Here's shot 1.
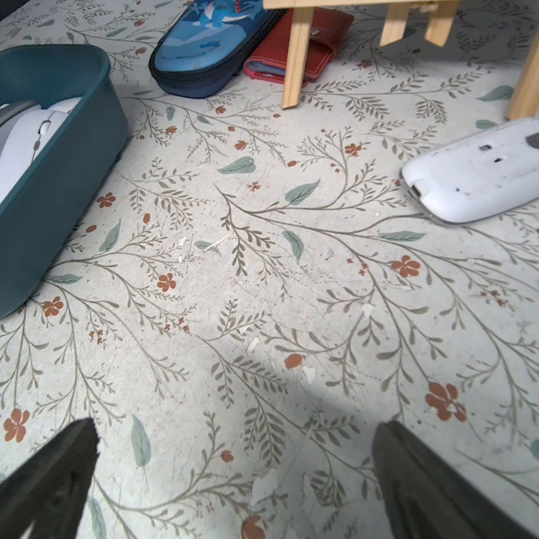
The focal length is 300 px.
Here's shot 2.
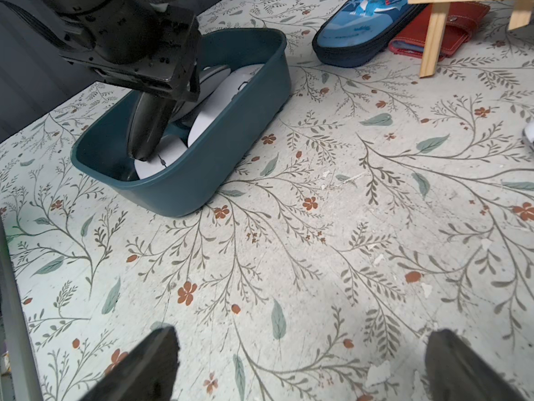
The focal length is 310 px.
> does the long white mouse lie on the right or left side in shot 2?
Left.
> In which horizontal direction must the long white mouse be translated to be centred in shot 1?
Left.
